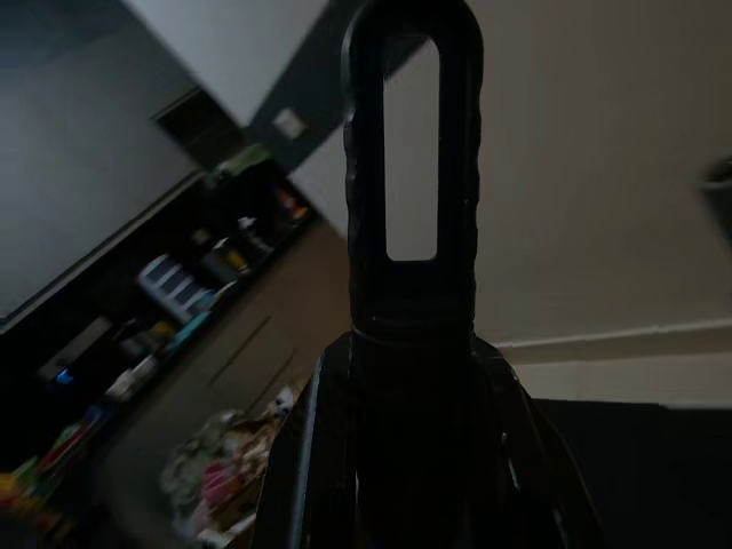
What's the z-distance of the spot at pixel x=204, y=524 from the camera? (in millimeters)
about 1218 mm
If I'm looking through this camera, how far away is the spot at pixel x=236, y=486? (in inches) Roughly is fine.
about 48 in
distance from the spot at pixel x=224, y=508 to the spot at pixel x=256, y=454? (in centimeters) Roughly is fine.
about 18 cm
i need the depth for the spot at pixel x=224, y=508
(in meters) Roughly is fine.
about 1.18 m
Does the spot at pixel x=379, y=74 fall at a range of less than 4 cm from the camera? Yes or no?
no
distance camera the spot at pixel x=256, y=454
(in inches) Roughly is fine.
about 53 in
